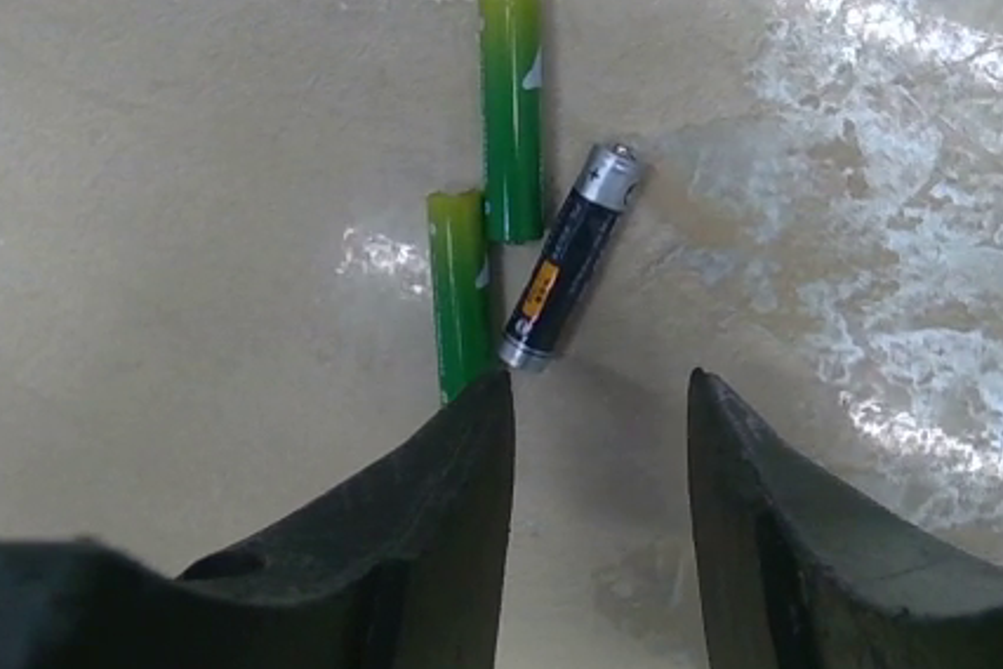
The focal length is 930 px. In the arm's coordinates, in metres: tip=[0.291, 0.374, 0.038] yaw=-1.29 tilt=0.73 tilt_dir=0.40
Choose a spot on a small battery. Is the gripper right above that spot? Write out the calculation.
Small battery: at (606, 184)
Spot straight below the gripper: (613, 358)
Error right in the picture ≈ 0.000 m
Error up in the picture ≈ 0.032 m
Picture right, in the arm's axes = (cos(yaw), sin(yaw)) = (cos(-1.29), sin(-1.29)) = (0.277, -0.961)
Picture up, in the arm's axes = (-sin(yaw), cos(yaw)) = (0.961, 0.277)
Move = error right * picture right + error up * picture up = 0.000 * (0.277, -0.961) + 0.032 * (0.961, 0.277) = (0.031, 0.009) m
Goal = tip + move = (0.291, 0.374) + (0.031, 0.009) = (0.322, 0.383) m
Distance to move = sqrt(0.031^2 + 0.009^2) = 0.032 m
Lined up (within 0.02 m)? 0.032 >= 0.02, so no
